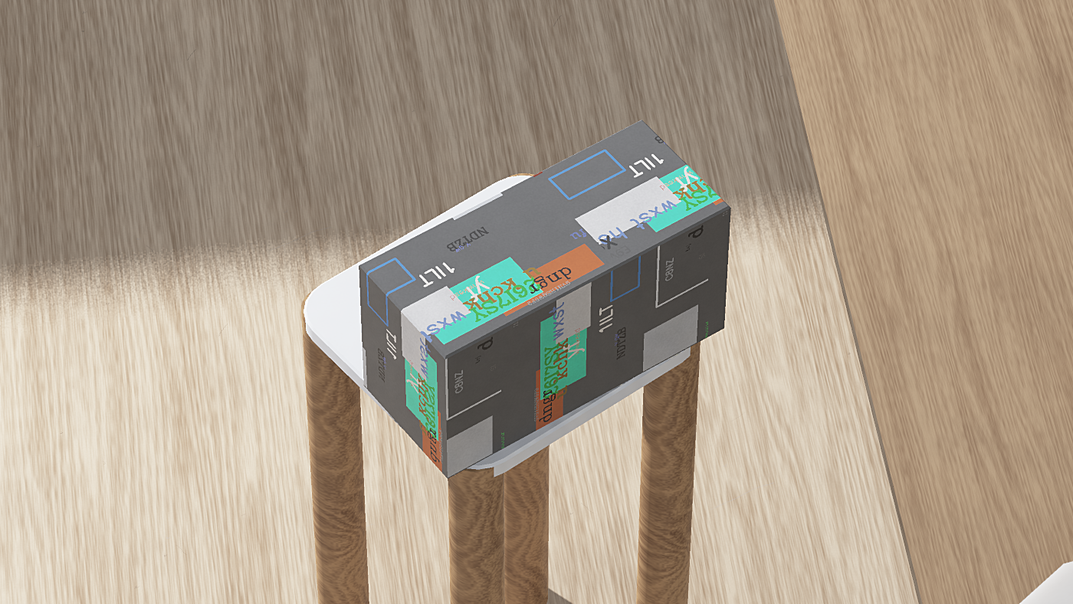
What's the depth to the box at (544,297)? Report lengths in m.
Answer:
1.50 m
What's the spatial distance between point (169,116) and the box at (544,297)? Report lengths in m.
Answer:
0.54 m
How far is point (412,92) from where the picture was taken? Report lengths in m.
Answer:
2.02 m
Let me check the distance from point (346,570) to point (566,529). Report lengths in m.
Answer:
0.18 m
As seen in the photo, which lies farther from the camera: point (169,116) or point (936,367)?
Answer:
Point (936,367)
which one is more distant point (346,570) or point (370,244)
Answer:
Point (370,244)
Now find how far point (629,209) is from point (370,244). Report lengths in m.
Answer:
0.44 m
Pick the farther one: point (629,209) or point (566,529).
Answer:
Point (566,529)
